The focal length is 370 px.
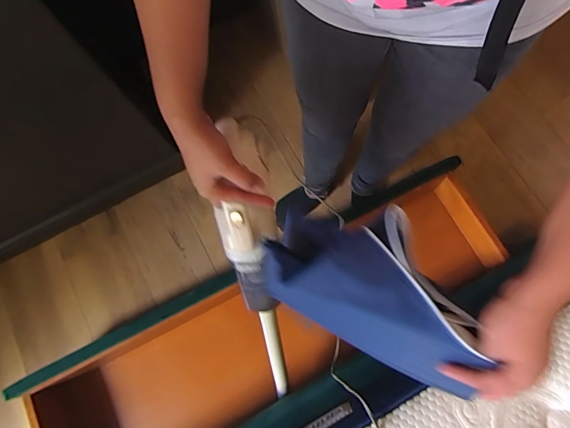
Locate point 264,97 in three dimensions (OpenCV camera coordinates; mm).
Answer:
(-68, -409, 1293)

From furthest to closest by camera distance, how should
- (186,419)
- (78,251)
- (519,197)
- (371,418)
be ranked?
(78,251) → (519,197) → (186,419) → (371,418)

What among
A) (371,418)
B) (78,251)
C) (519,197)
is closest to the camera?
(371,418)

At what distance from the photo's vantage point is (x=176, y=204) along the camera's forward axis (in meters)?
1.171

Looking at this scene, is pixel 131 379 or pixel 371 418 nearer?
pixel 371 418

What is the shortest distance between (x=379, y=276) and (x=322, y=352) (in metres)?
0.613

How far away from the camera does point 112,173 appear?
3.510 feet

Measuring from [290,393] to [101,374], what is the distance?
46.6 centimetres

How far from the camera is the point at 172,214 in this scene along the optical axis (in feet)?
3.820

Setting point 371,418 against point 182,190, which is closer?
point 371,418

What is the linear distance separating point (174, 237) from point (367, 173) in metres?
0.608

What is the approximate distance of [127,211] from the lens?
3.819 feet

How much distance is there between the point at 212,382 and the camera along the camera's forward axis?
880 mm

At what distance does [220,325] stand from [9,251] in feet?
2.024

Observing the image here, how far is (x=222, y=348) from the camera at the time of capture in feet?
3.029

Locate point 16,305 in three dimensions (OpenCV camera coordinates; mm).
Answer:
(-751, 257, 1107)

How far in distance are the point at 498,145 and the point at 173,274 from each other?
106.4 cm

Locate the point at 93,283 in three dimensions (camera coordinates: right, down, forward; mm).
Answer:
(-533, 195, 1084)

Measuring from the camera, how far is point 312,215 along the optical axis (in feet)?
3.605

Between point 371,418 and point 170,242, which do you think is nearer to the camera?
point 371,418

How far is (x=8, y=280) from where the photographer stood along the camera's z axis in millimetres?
1109

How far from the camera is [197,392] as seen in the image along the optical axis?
2.832ft

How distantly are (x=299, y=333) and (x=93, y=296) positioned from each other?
58.8 centimetres
